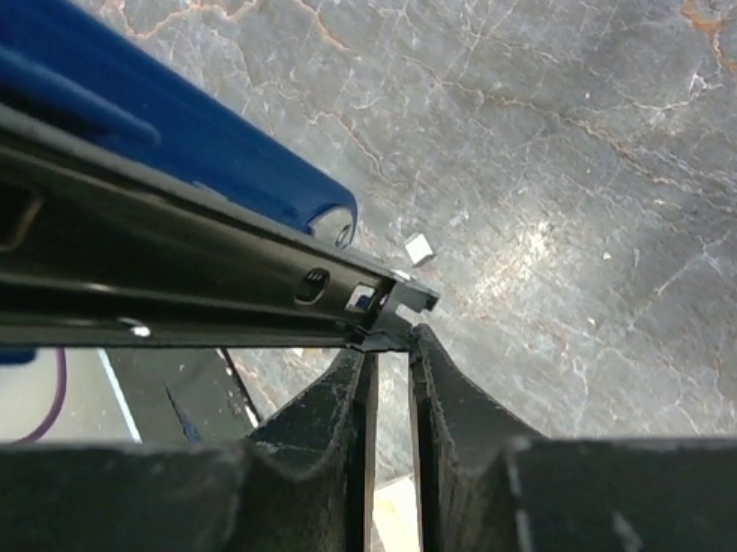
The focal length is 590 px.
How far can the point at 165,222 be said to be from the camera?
0.270ft

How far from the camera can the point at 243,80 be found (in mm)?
351

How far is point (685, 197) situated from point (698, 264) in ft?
0.080

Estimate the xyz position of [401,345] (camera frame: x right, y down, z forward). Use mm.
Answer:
(8, 17, 141)

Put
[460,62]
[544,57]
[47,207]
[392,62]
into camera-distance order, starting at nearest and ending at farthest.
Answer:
1. [47,207]
2. [544,57]
3. [460,62]
4. [392,62]

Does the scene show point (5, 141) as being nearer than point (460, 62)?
Yes

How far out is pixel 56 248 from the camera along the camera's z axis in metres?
0.073

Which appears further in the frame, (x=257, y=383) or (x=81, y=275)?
(x=257, y=383)

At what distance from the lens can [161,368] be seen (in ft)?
1.354

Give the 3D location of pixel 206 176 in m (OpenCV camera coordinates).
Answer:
(-0.025, -0.016, 0.094)

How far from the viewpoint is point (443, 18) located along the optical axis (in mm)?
262

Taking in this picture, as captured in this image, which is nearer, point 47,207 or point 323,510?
point 323,510

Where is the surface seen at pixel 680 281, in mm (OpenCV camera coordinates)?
(112, 2, 204)

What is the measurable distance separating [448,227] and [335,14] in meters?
0.132

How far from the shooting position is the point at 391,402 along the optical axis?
0.955 ft

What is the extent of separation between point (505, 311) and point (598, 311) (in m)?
0.040

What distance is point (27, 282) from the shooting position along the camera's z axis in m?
0.073

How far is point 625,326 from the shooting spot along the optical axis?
21.8 centimetres

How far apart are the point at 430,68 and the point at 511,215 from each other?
3.16 inches

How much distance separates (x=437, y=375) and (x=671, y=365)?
14.1 cm

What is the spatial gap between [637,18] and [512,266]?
0.346ft

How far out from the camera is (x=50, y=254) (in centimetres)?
7.3

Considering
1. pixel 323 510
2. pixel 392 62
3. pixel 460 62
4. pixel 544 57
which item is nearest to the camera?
pixel 323 510
